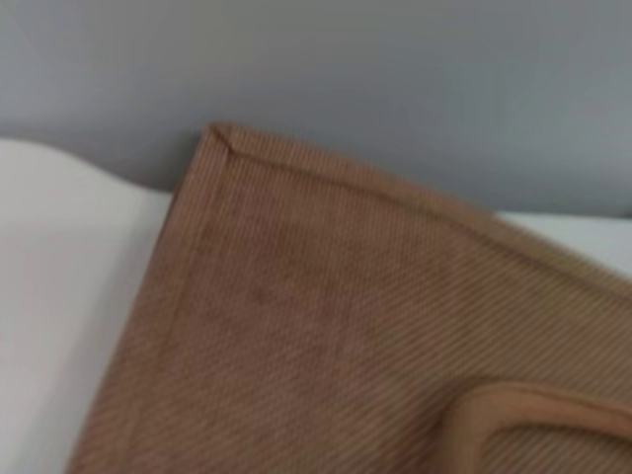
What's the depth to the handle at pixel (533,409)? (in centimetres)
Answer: ~26 centimetres
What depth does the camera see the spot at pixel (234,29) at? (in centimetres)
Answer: ~23 centimetres
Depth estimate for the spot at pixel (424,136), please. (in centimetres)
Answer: ~29 centimetres
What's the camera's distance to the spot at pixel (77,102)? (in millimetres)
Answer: ~251 millimetres
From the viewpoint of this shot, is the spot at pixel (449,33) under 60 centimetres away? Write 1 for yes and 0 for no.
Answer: 1
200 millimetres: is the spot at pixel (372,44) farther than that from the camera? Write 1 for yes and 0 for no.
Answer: 1
